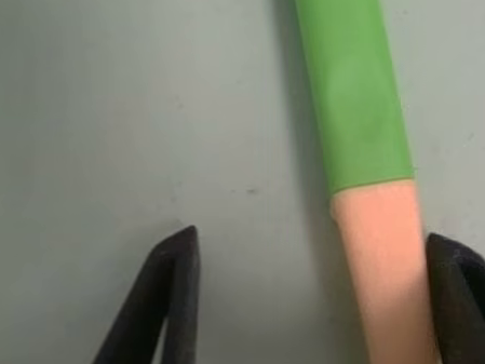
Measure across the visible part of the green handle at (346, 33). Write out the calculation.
Physical size ≈ 1.3 cm
Opposite edges: (301, 42), (385, 26)
Size in pixels = √((385 - 301)² + (42 - 26)²) = 86 px
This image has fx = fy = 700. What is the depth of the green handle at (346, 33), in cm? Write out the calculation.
Depth = focal length · physical size / size in pixels = 700 · 1.3 / 86 = 10.6 cm
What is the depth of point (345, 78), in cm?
10.6
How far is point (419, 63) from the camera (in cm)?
11.3
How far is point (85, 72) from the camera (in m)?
0.115
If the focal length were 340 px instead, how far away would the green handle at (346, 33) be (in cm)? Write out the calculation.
Depth = focal length · physical size / size in pixels = 340 · 1.3 / 86 = 5.1 cm
